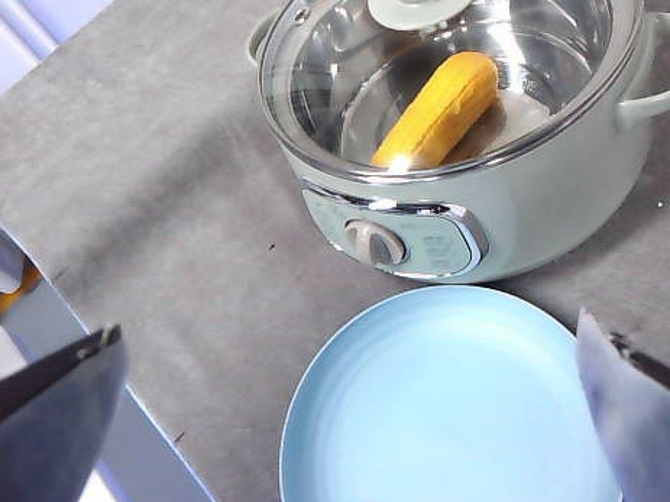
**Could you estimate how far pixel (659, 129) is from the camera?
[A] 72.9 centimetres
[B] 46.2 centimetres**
[B] 46.2 centimetres

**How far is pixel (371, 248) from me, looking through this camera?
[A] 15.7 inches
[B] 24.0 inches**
[A] 15.7 inches

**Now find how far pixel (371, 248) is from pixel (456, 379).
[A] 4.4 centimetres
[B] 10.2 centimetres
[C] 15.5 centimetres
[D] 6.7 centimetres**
[B] 10.2 centimetres

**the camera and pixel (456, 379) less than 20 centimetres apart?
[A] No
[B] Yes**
[A] No

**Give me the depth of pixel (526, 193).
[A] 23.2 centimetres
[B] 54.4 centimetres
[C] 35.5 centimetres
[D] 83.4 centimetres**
[C] 35.5 centimetres

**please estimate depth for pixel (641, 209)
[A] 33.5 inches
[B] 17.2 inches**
[B] 17.2 inches

